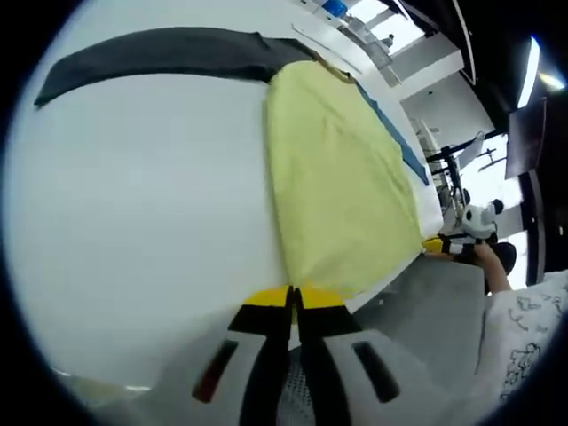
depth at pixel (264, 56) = 8 in
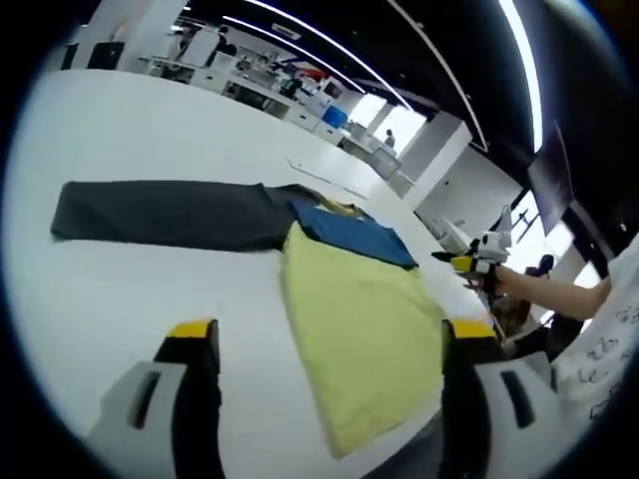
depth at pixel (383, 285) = 13 in
